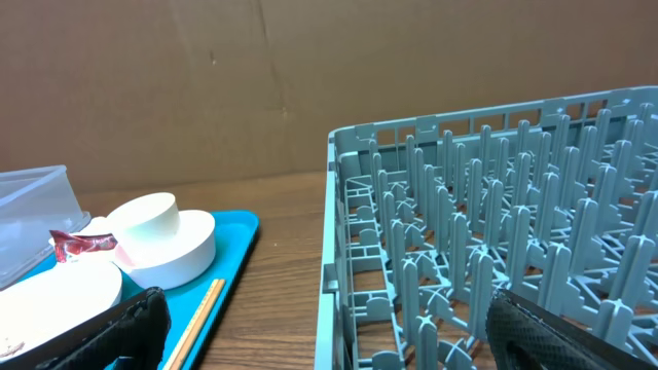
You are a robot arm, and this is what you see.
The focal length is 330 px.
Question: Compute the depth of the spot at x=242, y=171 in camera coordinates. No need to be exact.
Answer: Estimated at 66 cm.

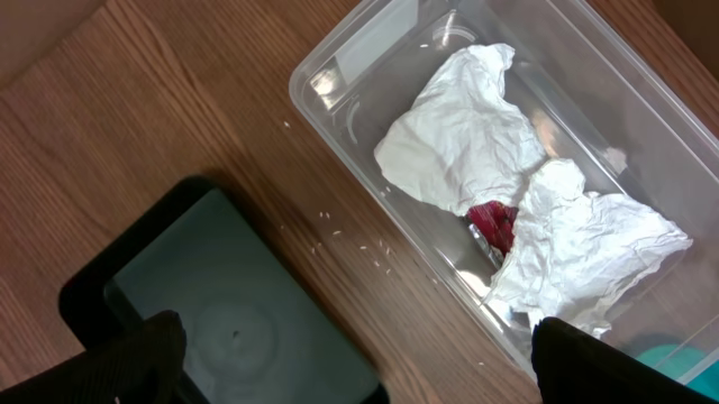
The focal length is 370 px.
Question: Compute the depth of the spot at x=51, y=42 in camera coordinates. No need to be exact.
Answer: Estimated at 37 cm.

